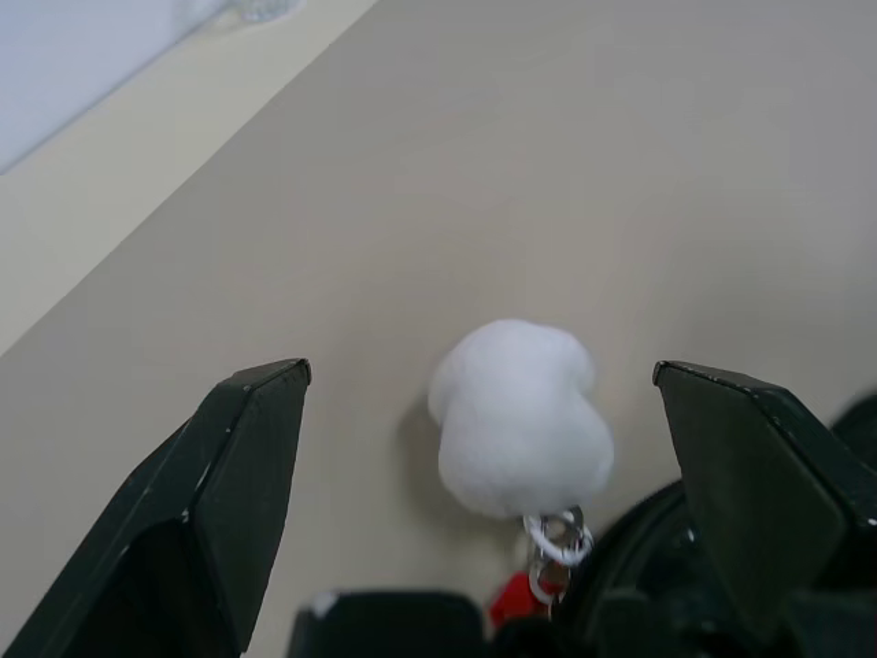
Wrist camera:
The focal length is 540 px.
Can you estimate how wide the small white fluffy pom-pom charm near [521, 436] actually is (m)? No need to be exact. 0.05 m
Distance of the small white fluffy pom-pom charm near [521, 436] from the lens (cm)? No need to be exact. 16 cm
